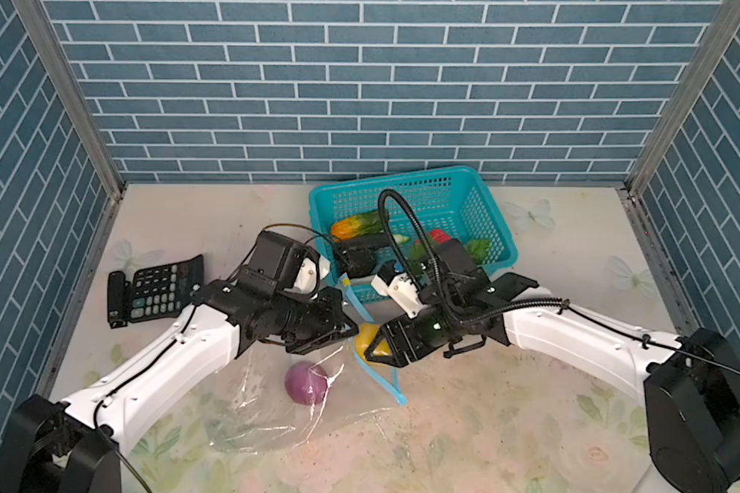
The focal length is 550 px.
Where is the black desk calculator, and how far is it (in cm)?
(147, 282), 104.8 cm
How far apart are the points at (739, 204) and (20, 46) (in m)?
1.262
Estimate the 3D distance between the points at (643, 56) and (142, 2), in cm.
91.6
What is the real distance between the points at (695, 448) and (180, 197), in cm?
105.8
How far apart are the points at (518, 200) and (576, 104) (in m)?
0.232
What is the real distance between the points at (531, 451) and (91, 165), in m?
1.032
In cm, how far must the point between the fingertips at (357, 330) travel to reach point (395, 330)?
7.5
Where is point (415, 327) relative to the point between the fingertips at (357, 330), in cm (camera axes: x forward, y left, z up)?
-4.7, -8.2, 1.2
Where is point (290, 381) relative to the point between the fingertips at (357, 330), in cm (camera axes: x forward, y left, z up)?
5.0, 10.6, -8.9
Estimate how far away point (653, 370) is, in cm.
48.7
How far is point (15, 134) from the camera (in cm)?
91.3
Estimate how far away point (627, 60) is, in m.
1.034
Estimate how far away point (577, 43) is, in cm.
100.2
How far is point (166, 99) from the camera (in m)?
1.093
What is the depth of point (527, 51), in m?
1.011
